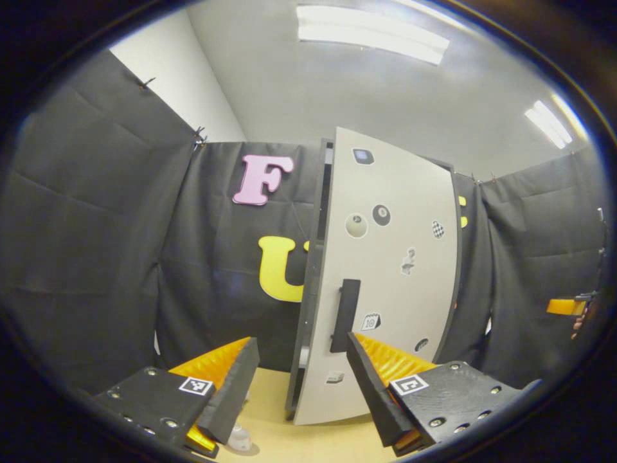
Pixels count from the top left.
### Can you tell how far point [248, 310] is from the camera?
0.828 meters

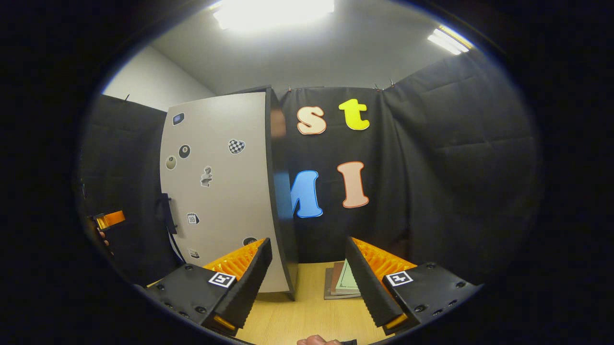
### Can you tell how far point [256, 73] is from the camera?
1.554 meters

